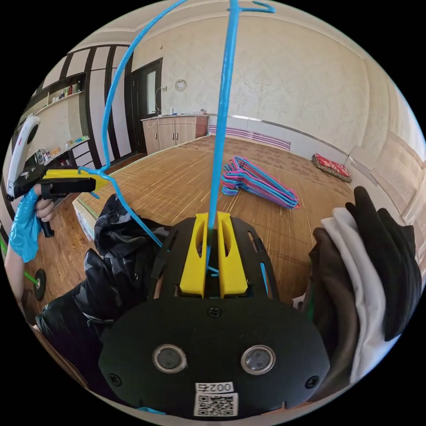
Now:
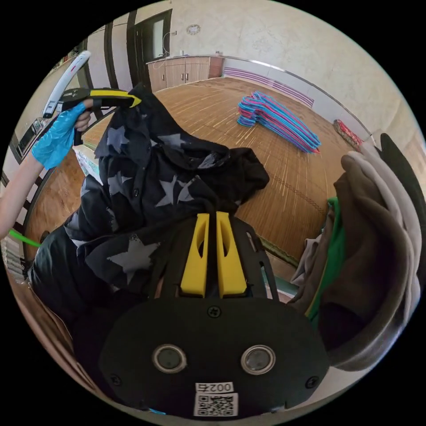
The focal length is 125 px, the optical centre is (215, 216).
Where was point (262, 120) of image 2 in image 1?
[245, 186]
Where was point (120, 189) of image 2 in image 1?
[122, 271]
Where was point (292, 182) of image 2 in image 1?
[275, 247]
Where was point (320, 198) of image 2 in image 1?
[304, 253]
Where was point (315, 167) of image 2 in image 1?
[297, 220]
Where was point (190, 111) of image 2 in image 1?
[179, 183]
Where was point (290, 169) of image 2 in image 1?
[273, 233]
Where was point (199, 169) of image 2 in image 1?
hidden
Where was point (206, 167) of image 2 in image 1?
hidden
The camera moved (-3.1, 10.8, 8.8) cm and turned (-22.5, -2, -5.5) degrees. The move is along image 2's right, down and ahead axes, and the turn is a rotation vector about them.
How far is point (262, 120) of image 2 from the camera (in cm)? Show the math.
Same point in image 1: (245, 186)
Lens distortion: too large to triangulate
Depth by eye ≈ 65.0 cm
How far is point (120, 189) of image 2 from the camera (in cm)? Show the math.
Same point in image 1: (122, 271)
Lens distortion: too large to triangulate
Depth by eye ≈ 35.0 cm
